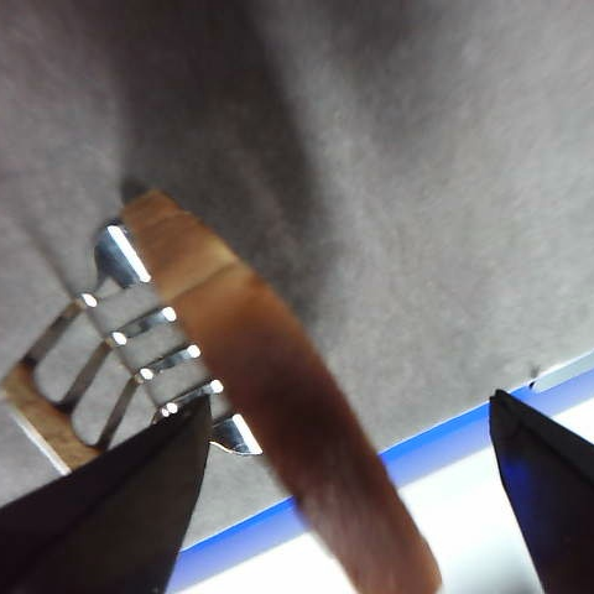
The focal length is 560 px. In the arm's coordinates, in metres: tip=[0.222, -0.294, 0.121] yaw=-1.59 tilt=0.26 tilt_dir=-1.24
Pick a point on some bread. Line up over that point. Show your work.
Bread: pixel (281, 373)
Spot straight below the gripper: (351, 411)
Error right in the picture ~ -0.018 m
Error up in the picture ~ 0.020 m
Picture right, in the arm's axes = (cos(yaw), sin(yaw)) = (cos(-1.59), sin(-1.59)) = (-0.019, -1.000)
Picture up, in the arm's axes = (-sin(yaw), cos(yaw)) = (1.000, -0.019)
Move = error right * picture right + error up * picture up = -0.018 * (-0.019, -1.000) + 0.020 * (1.000, -0.019) = (0.020, 0.018) m
Target = tip + move = (0.222, -0.294) + (0.020, 0.018) = (0.242, -0.276) m
Length of the move = sqrt(0.020**2 + 0.018**2) = 0.027 m
Lined up before the move (within 0.02 m)? 0.027 >= 0.02, so no
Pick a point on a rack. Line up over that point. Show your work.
Rack: pixel (95, 373)
Spot straight below the gripper: (351, 411)
Error right in the picture ~ -0.078 m
Error up in the picture ~ -0.026 m (measured in the arm's xy plane; from this camera angle, the point appears above the landing spot)
Picture right, in the arm's axes = (cos(yaw), sin(yaw)) = (cos(-1.59), sin(-1.59)) = (-0.019, -1.000)
Picture up, in the arm's axes = (-sin(yaw), cos(yaw)) = (1.000, -0.019)
Move = error right * picture right + error up * picture up = -0.078 * (-0.019, -1.000) + (-0.026) * (1.000, -0.019) = (-0.025, 0.078) m
Target = tip + move = (0.222, -0.294) + (-0.025, 0.078) = (0.197, -0.216) m
Length of the move = sqrt((-0.025)**2 + 0.078**2) = 0.082 m
Lined up before the move (within 0.02 m)? 0.082 >= 0.02, so no
